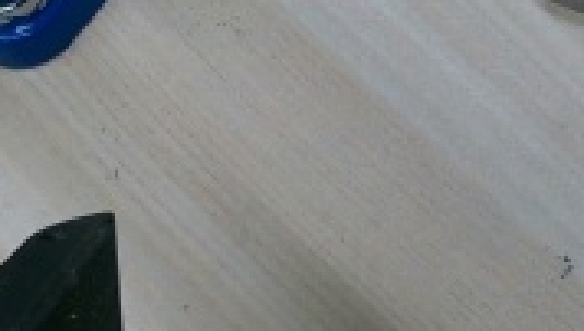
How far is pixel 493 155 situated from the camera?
0.154 meters

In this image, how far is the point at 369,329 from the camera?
0.480 feet

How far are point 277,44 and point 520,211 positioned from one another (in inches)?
2.53

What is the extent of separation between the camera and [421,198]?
0.152 m

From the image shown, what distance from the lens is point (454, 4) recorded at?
16.2 cm

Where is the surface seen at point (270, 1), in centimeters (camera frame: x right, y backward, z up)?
(-0.5, -16.4, 3.7)

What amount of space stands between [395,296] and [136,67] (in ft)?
0.251

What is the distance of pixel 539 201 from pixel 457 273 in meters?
0.024

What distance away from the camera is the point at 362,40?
0.529 ft

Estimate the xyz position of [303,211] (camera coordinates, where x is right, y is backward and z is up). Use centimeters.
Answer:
(0.3, -15.3, -1.0)

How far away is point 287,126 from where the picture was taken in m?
0.157

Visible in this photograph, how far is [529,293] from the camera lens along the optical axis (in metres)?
0.147

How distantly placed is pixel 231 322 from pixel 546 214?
0.070 metres

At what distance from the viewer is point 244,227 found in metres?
0.152

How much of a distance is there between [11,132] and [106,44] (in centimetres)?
2.9

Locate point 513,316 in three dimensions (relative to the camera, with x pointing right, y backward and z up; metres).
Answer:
(0.046, -0.146, -0.031)

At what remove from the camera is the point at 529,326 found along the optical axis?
145 mm

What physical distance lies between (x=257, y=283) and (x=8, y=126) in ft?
0.217
